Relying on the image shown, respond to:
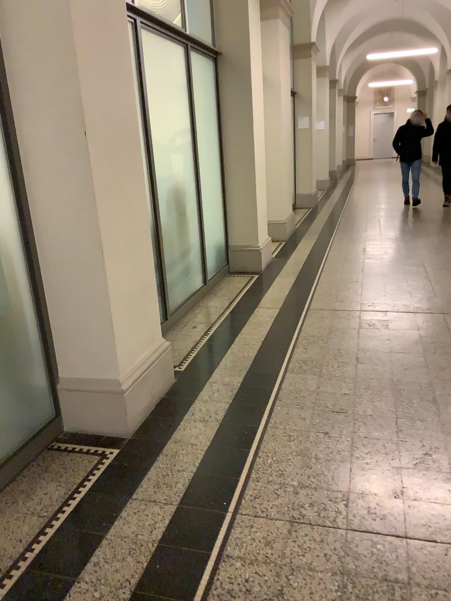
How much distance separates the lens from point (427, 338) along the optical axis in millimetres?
3336

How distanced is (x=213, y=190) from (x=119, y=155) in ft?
8.55

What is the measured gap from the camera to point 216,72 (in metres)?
4.93

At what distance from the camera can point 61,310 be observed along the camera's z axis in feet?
7.77

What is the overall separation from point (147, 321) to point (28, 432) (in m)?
0.79

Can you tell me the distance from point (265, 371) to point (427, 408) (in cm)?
95

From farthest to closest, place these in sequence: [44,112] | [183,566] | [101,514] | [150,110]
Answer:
[150,110]
[44,112]
[101,514]
[183,566]

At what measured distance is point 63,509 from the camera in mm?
1954

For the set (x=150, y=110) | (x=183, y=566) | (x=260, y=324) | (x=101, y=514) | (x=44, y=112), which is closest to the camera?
(x=183, y=566)

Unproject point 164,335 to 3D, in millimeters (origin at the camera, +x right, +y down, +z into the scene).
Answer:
(-419, 292, 3488)

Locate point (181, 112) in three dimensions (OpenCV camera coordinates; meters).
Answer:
(-0.35, -1.44, 3.98)

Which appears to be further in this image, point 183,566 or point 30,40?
point 30,40

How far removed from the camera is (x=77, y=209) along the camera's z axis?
2.18 metres

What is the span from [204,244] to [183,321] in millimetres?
1076

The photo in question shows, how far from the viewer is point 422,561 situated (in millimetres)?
1613

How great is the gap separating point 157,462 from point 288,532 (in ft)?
2.28

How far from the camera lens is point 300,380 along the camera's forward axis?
9.50 feet

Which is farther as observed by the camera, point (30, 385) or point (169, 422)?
point (169, 422)

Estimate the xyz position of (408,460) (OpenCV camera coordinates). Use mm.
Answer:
(778, 702, 2111)

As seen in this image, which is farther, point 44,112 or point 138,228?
point 138,228

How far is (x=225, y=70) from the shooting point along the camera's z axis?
4.94 metres

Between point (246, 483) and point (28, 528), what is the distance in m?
0.85

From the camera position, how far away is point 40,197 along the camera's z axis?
221 cm
